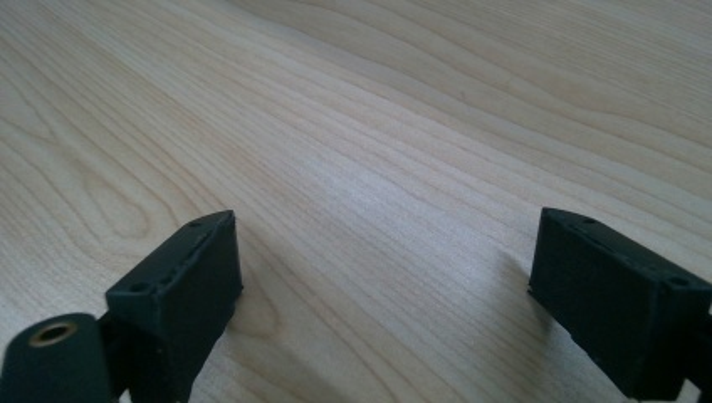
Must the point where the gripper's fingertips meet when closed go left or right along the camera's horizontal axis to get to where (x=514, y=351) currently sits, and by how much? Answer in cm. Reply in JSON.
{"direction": "right", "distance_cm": 3.1}

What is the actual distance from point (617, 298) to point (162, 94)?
147 millimetres

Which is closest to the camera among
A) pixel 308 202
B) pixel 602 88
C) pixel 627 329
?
pixel 627 329

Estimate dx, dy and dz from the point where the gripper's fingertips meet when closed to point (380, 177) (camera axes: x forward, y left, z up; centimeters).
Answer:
(0.5, 0.1, 1.4)

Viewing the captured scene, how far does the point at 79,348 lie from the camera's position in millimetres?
50

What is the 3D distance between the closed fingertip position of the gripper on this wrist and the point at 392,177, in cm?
1.5

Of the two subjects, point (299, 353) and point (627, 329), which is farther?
point (299, 353)

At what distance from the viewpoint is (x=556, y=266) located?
77mm

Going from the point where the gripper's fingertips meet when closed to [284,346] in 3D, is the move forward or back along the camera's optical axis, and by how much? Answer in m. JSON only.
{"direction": "back", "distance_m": 0.020}

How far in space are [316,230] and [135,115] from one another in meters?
0.080

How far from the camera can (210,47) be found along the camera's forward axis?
0.146 m

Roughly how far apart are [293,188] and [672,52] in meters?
0.160

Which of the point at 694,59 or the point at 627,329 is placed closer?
the point at 627,329

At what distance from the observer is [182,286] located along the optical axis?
0.061 metres

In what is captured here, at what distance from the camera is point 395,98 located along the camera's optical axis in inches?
5.25

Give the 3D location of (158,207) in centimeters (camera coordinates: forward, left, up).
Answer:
(11.1, 6.0, -0.2)

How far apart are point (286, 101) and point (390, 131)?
39 millimetres

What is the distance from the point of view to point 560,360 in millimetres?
91

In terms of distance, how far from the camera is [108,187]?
0.114 metres

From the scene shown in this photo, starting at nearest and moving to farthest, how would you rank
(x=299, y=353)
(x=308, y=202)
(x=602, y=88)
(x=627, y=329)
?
1. (x=627, y=329)
2. (x=299, y=353)
3. (x=308, y=202)
4. (x=602, y=88)

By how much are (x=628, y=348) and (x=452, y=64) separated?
0.113 metres

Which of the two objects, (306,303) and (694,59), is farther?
(694,59)

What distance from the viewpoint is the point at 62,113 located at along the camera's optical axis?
12.9 centimetres

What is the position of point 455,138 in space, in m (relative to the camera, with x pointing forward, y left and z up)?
(0.125, -0.034, 0.021)

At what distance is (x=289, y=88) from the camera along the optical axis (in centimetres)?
13.5

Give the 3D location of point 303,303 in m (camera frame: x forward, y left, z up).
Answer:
(0.098, 0.014, -0.027)

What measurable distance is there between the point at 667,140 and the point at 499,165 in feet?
0.201
